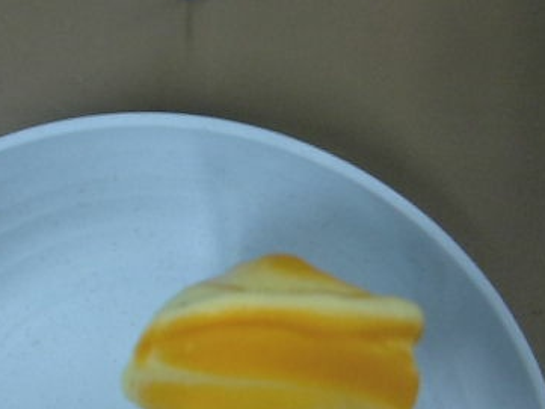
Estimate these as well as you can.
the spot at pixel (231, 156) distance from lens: 6.6 inches
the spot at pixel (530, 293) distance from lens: 7.6 inches
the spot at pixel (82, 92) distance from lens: 7.2 inches
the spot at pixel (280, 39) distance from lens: 7.3 inches
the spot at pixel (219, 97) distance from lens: 7.3 inches
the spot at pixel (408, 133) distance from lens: 7.5 inches
